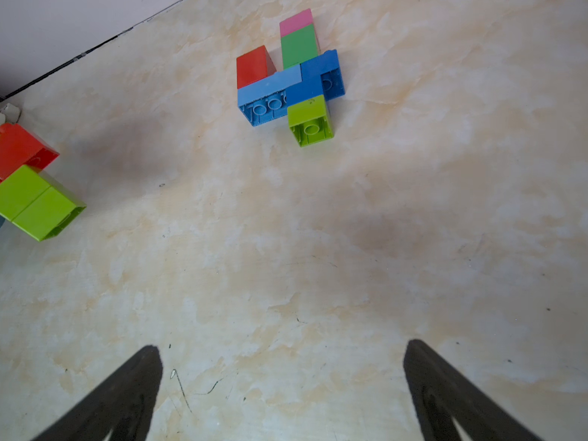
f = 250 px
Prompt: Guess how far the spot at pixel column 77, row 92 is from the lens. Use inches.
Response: 16.4 inches

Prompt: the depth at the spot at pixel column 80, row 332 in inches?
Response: 10.6 inches

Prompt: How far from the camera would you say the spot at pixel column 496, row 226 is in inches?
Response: 6.7 inches

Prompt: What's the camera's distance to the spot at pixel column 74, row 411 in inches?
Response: 2.5 inches

